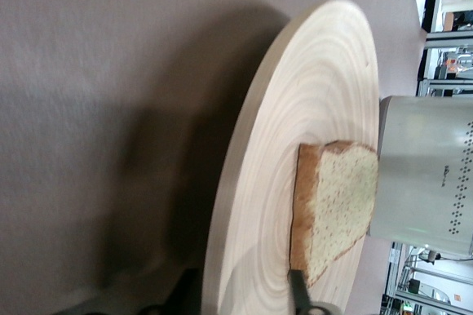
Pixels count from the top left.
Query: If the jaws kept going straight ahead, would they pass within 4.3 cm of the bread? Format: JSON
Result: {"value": false}
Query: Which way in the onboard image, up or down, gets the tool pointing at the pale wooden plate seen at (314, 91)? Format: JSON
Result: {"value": "up"}
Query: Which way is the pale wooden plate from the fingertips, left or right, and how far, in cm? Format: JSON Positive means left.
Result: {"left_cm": -5}
